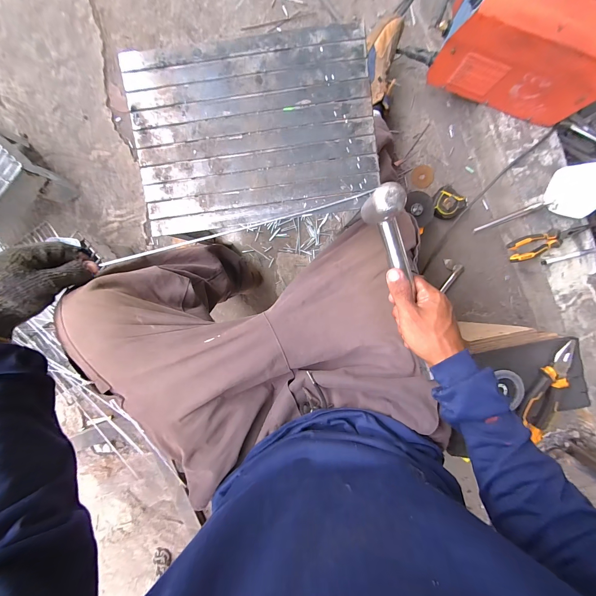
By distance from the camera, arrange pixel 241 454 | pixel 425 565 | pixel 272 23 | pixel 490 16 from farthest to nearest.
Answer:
pixel 272 23 > pixel 490 16 > pixel 241 454 > pixel 425 565

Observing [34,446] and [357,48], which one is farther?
[357,48]

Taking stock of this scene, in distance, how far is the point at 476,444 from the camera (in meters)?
0.298

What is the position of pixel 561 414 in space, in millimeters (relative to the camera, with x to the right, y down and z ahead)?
(798, 354, 810)

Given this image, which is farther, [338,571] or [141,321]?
[141,321]

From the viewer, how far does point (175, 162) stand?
39.1 cm

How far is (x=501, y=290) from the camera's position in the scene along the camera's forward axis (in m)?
0.792

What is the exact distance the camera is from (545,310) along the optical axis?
0.741 metres

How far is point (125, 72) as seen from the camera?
375 millimetres

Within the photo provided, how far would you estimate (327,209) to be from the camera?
1.306ft

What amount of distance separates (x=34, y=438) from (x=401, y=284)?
43.1 cm

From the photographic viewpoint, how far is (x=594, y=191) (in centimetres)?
60.7

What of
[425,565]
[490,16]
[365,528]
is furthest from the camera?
[490,16]

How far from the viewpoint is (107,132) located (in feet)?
2.509

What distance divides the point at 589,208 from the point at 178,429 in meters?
0.954

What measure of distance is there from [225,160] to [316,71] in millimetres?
178

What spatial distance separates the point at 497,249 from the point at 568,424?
572 millimetres

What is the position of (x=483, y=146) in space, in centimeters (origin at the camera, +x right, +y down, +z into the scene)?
(48.7, -39.8, 70.3)

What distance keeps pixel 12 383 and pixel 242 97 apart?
44.1cm

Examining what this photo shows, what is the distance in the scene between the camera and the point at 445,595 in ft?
0.549

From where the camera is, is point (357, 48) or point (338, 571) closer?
point (338, 571)

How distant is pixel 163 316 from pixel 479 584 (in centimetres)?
39.1

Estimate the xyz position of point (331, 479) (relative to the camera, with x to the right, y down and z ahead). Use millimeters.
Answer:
(36, 196, 288)
